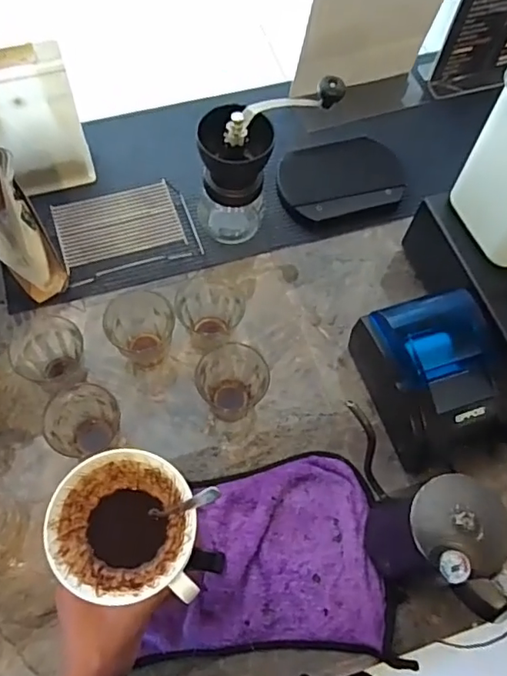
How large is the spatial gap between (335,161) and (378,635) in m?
0.60

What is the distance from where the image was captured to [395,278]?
2.729 feet

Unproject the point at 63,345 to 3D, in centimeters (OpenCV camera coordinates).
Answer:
(-22.7, 1.0, 64.8)

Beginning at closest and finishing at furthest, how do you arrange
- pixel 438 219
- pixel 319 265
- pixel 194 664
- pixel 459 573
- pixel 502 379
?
pixel 459 573 < pixel 194 664 < pixel 502 379 < pixel 438 219 < pixel 319 265

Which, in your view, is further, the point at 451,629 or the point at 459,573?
the point at 451,629

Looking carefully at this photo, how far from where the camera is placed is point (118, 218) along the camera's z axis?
71.0cm

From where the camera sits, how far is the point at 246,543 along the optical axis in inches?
22.68

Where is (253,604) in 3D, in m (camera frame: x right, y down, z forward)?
(0.000, 0.274, 0.553)

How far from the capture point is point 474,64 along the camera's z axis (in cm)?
87.2

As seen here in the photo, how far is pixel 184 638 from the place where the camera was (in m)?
0.53

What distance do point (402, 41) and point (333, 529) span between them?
70.5 centimetres

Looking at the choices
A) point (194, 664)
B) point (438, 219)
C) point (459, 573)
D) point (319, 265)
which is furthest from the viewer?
point (319, 265)

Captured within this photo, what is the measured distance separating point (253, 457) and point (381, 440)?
151mm

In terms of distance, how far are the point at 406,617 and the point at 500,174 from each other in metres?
0.47

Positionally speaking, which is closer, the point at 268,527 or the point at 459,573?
the point at 459,573

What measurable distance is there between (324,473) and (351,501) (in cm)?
4.3

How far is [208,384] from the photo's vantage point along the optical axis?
64.0 cm

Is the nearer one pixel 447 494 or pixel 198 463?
pixel 447 494

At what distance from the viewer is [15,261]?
2.201 ft

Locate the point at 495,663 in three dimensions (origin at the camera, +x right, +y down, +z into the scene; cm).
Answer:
(61.1, 82.6, 138.3)

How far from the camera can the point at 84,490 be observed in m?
0.44

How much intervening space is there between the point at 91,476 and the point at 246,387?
25.0 cm

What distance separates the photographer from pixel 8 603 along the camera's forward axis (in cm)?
54.3
